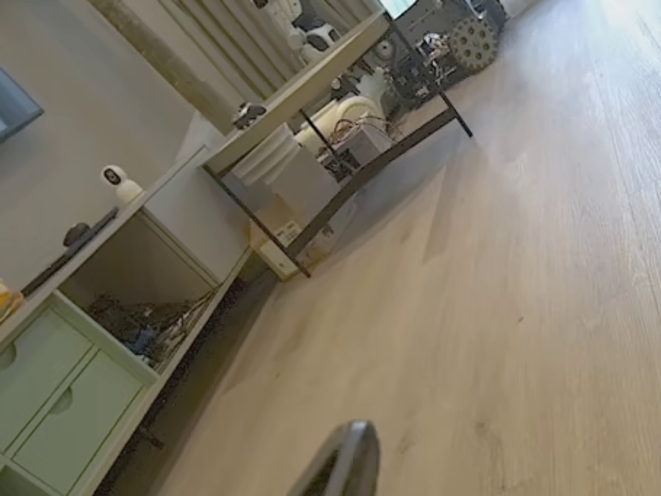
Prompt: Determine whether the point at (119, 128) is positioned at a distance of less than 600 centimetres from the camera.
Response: yep

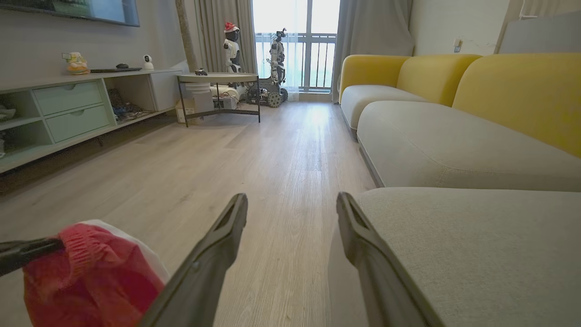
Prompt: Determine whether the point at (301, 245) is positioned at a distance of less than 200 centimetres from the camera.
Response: yep

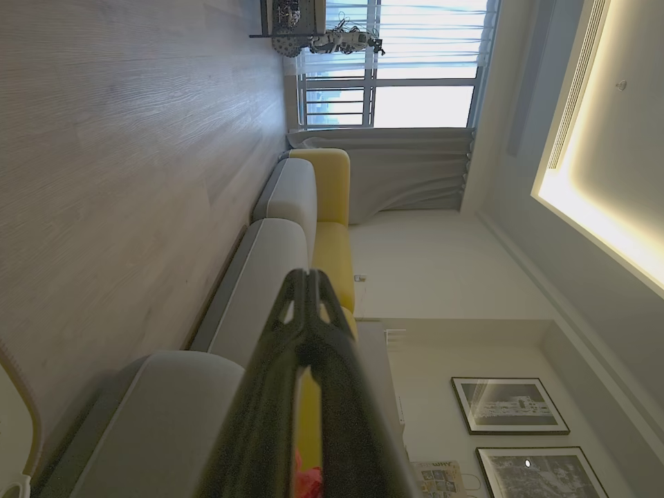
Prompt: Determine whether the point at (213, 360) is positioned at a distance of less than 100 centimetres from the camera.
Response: yep

